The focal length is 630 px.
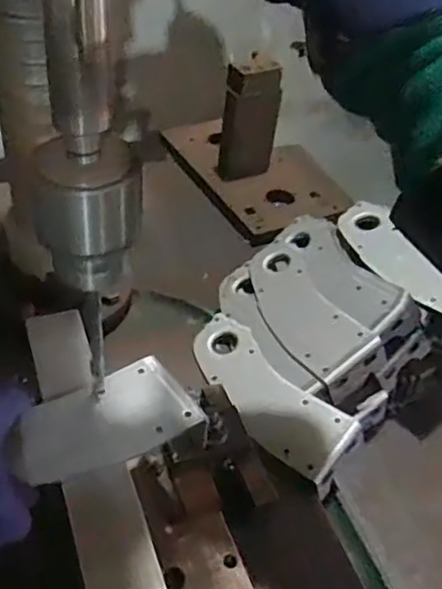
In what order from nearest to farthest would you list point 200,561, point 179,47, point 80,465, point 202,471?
1. point 80,465
2. point 200,561
3. point 202,471
4. point 179,47

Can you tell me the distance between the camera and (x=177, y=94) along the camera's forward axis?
1.282 m

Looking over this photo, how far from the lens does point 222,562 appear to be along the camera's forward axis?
1.374 feet

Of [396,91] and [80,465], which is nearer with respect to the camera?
[396,91]

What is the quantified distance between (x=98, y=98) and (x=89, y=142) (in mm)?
21

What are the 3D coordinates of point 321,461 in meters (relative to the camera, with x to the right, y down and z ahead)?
(0.075, 0.128, 0.494)

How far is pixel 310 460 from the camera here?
495mm

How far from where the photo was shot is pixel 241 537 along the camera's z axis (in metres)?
0.463

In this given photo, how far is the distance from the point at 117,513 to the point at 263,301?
317 mm

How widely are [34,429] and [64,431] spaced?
0.018 meters

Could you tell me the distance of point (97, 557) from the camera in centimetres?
31.9

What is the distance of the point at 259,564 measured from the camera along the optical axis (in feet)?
1.497

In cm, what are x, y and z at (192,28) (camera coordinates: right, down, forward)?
(-5.7, -50.3, 119.9)

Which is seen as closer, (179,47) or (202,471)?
(202,471)

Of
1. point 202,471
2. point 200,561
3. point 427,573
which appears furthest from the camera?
point 427,573

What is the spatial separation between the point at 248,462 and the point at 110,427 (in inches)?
5.34

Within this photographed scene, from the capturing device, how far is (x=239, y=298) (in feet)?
2.068

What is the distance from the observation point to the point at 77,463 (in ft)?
1.168

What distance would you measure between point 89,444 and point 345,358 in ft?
0.844

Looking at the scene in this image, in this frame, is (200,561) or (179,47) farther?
(179,47)

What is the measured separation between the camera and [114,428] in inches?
14.87

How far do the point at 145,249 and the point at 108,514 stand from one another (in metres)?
0.533

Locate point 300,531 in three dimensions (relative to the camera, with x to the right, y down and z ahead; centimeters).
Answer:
(5.5, 17.1, 45.9)
